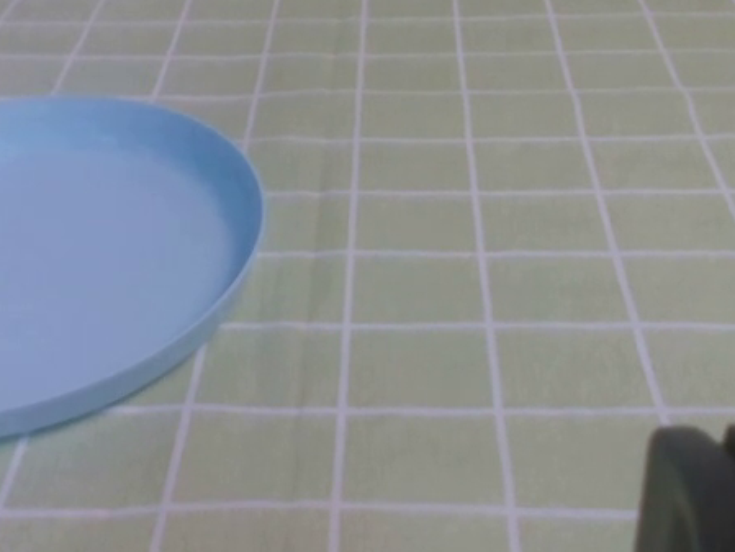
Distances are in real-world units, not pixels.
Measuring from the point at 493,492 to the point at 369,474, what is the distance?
3.7 cm

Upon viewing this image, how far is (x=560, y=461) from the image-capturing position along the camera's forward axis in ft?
0.994

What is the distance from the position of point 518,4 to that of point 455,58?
0.230ft

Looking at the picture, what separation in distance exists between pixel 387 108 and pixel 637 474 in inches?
9.04

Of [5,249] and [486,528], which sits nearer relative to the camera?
[486,528]

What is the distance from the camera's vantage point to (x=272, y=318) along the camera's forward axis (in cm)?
35.4

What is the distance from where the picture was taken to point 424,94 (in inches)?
18.83

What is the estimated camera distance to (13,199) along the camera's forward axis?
1.339 feet

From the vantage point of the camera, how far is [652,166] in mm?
428

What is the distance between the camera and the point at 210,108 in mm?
470

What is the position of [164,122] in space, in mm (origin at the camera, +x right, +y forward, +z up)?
(-87, 428, 66)

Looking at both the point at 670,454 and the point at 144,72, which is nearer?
the point at 670,454

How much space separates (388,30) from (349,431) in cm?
28.2

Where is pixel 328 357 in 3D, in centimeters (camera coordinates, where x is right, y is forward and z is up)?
(-1.3, 33.9, -2.8)

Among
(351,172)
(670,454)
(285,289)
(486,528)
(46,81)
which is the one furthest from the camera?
(46,81)

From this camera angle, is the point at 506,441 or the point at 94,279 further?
the point at 94,279

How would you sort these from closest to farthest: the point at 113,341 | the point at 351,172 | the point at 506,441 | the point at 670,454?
the point at 670,454
the point at 506,441
the point at 113,341
the point at 351,172

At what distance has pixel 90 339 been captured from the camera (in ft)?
1.122

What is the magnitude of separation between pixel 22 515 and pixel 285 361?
0.320 feet

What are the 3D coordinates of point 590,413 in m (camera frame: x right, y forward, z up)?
(0.071, 0.318, -0.044)

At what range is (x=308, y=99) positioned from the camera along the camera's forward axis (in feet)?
1.561

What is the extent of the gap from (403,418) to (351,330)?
4.6cm

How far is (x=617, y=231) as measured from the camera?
39.3 centimetres
